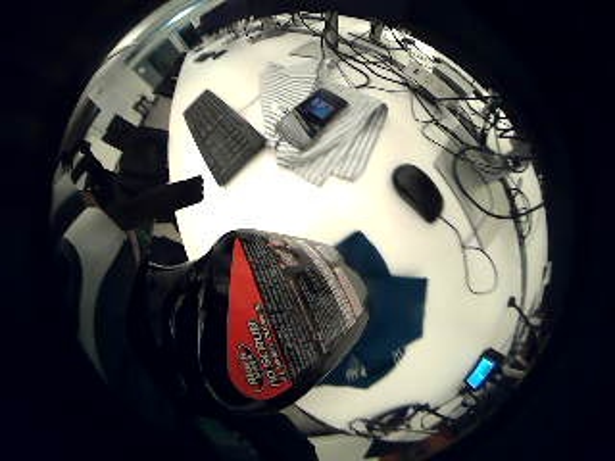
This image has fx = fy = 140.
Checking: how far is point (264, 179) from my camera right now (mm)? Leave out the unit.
284
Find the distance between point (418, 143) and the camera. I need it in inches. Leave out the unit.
9.5
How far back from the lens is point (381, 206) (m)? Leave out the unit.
0.238
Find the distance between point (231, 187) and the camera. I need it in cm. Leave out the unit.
29.5
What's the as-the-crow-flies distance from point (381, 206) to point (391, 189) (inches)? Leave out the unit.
1.5
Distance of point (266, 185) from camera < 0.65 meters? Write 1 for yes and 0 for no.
1
